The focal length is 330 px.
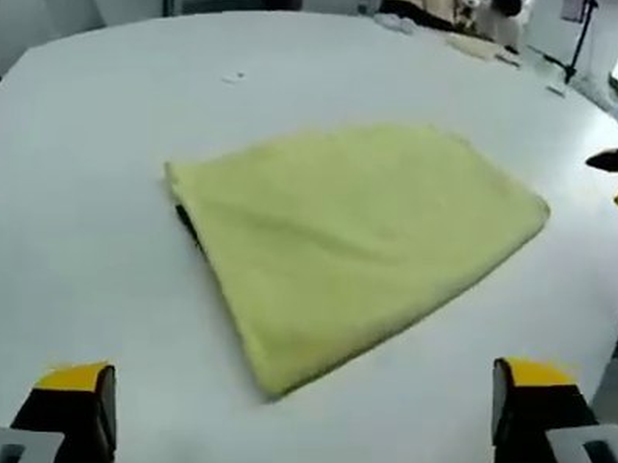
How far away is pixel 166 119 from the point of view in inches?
13.81

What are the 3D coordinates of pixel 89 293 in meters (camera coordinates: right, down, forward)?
(-0.151, 0.044, 0.191)

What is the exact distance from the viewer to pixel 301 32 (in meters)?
0.73

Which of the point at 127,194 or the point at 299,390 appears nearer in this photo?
the point at 299,390

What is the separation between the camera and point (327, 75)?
0.51 m

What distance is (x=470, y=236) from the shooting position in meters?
0.28

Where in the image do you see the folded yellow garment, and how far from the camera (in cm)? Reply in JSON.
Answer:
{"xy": [352, 235], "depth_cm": 26.4}

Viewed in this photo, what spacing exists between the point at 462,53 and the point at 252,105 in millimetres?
930

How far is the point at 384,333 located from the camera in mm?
207

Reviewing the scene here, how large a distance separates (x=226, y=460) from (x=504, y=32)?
7.910 ft

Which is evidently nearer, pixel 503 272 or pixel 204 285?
pixel 204 285

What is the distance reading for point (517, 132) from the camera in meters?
0.51

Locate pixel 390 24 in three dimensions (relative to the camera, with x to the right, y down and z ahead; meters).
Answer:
(0.292, -0.731, 0.989)

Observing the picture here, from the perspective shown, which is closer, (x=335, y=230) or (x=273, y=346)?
(x=273, y=346)

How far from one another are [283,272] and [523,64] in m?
1.72

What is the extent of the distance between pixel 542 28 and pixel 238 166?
513.3 cm

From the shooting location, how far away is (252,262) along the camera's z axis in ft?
0.75

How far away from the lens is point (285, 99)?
421 millimetres
